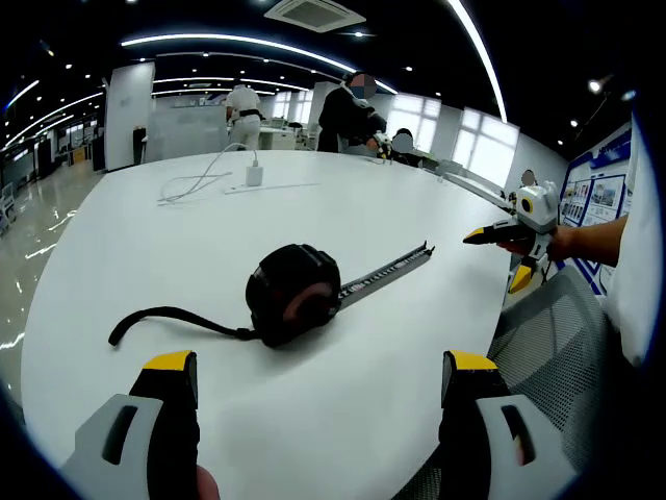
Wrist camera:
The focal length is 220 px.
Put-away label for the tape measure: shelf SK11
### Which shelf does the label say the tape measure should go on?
The label says it should go on shelf SK11.

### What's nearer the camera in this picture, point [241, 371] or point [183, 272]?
point [241, 371]

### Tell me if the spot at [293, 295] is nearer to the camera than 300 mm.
yes

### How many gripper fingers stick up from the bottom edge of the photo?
There are two gripper fingers at the bottom edge.

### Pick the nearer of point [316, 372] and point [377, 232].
point [316, 372]

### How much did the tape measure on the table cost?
I can't tell its price from the photo.

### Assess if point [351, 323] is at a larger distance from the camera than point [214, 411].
yes

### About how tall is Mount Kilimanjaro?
Mount Kilimanjaro is about 5,895 metres tall.

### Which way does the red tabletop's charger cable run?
The tabletop is white, not red.

